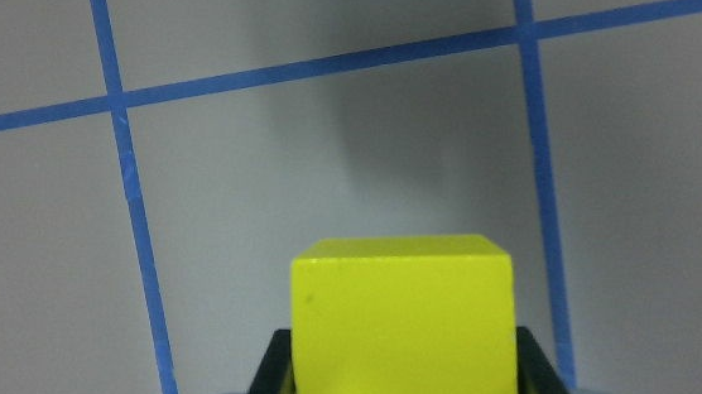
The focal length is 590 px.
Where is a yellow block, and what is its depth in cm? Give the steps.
Pixel: (404, 323)
Opposite edges: (292, 342), (514, 342)
Apparent span = 514 - 292 = 222 px
True span: about 5.3 cm
Depth = focal length * true span / apparent span = 590 * 5.3 / 222 = 14.1 cm
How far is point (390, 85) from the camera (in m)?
0.34
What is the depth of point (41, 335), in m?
0.38
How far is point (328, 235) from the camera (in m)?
0.35
